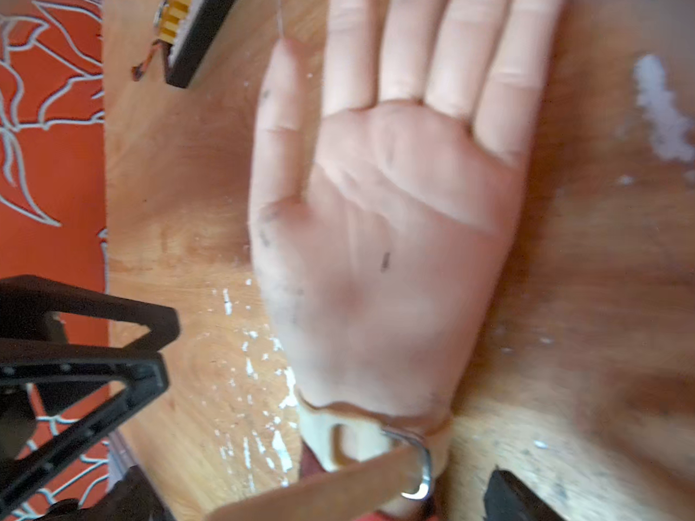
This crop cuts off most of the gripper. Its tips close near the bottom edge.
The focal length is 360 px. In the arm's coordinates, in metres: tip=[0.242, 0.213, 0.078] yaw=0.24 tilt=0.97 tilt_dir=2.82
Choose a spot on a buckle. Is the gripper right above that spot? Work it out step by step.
Buckle: pixel (420, 470)
Going straight down, the gripper lands at: (321, 493)
Offset right in the picture ~ 0.007 m
Offset up in the picture ~ -0.003 m
Picture right, in the arm's axes = (cos(yaw), sin(yaw)) = (cos(0.24), sin(0.24)) = (0.971, 0.238)
Picture up, in the arm's axes = (-sin(yaw), cos(yaw)) = (-0.238, 0.971)
Move = offset right * picture right + offset up * picture up = 0.007 * (0.971, 0.238) + (-0.003) * (-0.238, 0.971) = (0.008, -0.001) m
Goal = tip + move = (0.242, 0.213) + (0.008, -0.001) = (0.250, 0.212) m
Length of the move = sqrt(0.008**2 + (-0.001)**2) = 0.008 m
Lined up (within 0.02 m)? 0.008 < 0.02, so yes
